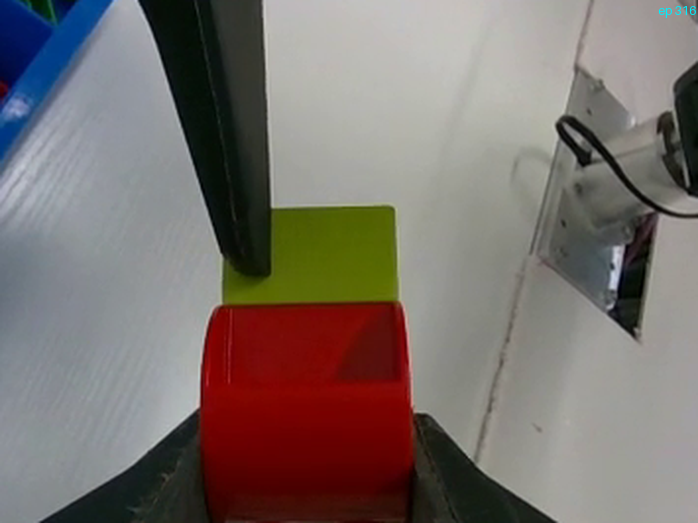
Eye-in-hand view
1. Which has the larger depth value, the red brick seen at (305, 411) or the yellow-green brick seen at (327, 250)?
The yellow-green brick
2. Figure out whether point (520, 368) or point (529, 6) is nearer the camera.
Point (520, 368)
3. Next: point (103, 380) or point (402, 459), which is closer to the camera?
Point (402, 459)
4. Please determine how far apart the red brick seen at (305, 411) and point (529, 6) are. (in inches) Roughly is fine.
24 in
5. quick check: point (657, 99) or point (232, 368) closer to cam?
Point (232, 368)
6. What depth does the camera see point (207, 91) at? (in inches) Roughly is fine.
5 in
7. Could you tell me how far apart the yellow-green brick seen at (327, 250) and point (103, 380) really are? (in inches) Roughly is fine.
10 in
